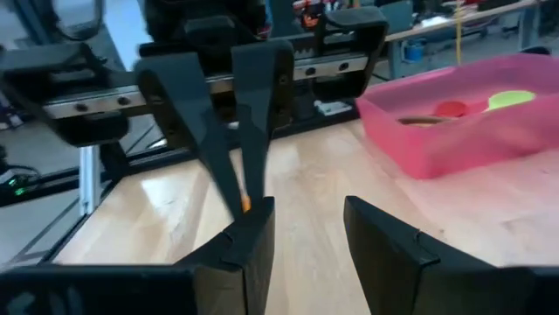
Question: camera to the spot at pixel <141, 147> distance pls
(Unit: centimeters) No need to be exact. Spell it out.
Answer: Fifty-five centimetres

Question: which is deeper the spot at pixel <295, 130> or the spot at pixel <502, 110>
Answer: The spot at pixel <295, 130>

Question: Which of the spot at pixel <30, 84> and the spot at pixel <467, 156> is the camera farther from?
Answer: The spot at pixel <467, 156>

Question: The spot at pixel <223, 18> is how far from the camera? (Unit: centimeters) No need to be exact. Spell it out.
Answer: Fourteen centimetres

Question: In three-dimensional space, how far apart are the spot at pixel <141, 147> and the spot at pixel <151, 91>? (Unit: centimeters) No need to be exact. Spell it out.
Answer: Forty-seven centimetres

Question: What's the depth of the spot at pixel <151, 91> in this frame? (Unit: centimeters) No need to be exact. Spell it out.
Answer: Fourteen centimetres

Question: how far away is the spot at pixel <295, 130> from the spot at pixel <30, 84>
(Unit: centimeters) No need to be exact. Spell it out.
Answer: Thirty-nine centimetres

